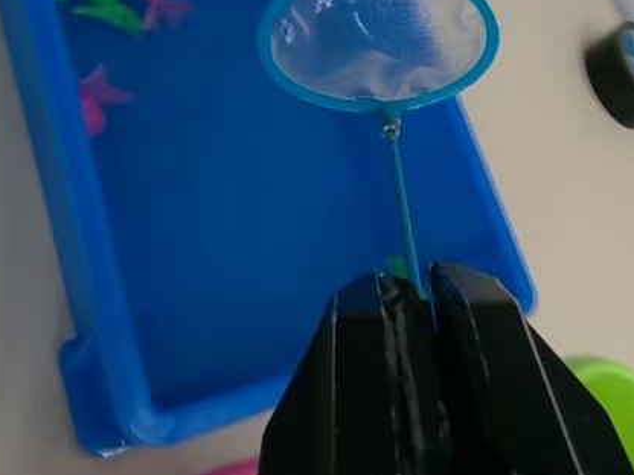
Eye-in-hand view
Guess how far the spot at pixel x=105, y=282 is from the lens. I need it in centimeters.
20.2

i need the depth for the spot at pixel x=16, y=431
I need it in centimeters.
22.7

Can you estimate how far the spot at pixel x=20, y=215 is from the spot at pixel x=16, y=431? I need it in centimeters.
8.6

